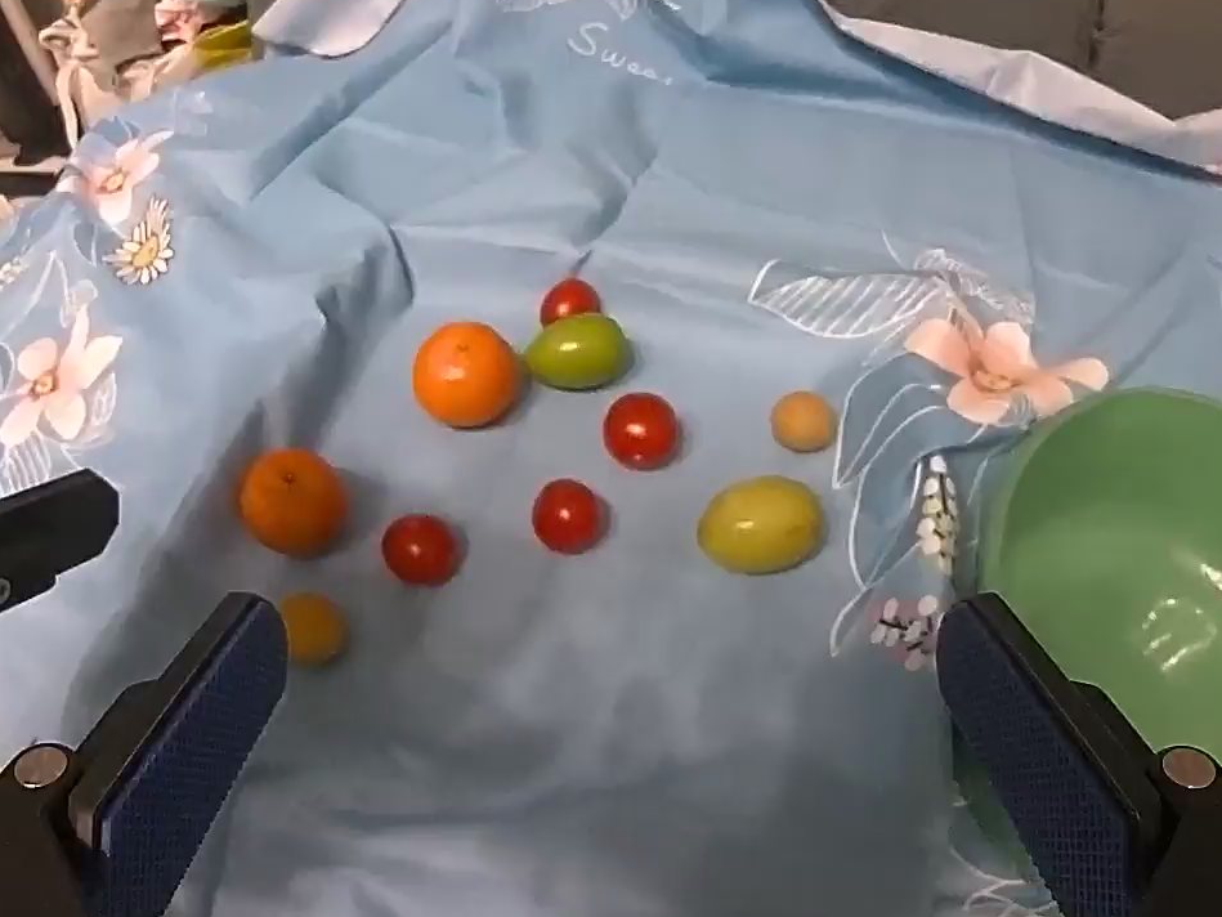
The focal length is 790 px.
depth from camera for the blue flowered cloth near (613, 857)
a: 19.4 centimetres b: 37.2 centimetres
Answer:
a: 19.4 centimetres
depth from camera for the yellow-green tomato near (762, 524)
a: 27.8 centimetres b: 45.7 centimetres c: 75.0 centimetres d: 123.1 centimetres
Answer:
a: 27.8 centimetres
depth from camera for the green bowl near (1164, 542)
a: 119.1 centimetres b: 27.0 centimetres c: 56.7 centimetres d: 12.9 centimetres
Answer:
b: 27.0 centimetres
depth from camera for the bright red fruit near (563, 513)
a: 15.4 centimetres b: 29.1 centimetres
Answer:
b: 29.1 centimetres
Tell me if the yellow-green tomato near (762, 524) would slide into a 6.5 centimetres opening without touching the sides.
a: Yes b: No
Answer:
a: Yes
